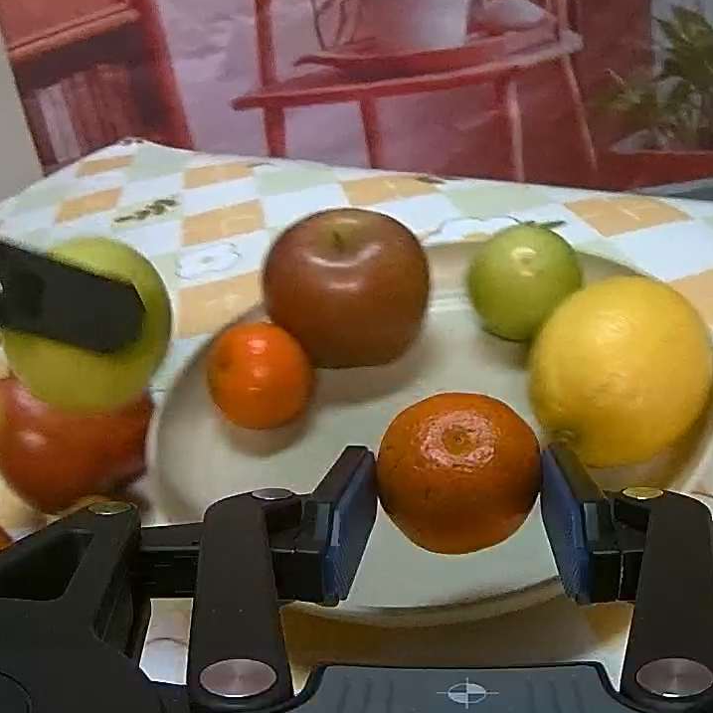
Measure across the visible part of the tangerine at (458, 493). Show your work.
Physical span ≈ 3.1 cm
Endpoints: (458, 393), (458, 554)
Span in the image = 554 − 393 = 161 px
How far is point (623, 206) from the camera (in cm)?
41.4
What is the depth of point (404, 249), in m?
0.276
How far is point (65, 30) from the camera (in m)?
0.776
